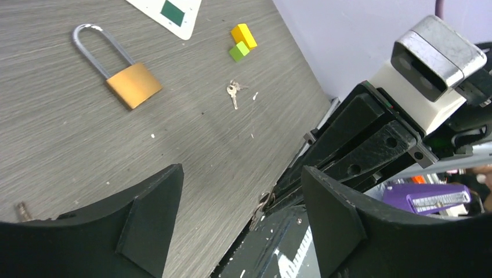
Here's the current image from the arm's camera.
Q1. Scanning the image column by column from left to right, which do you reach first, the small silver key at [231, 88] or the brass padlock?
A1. The brass padlock.

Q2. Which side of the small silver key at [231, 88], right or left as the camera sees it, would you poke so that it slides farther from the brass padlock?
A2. Left.

